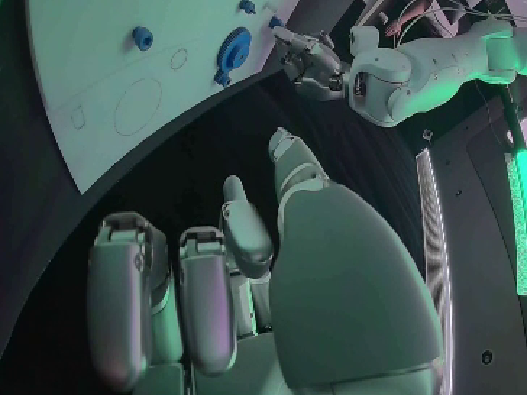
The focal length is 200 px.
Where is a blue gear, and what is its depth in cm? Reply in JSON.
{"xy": [233, 51], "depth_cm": 23.2}
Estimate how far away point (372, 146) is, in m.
1.414
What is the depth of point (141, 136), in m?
0.197
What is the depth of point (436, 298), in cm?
111.1
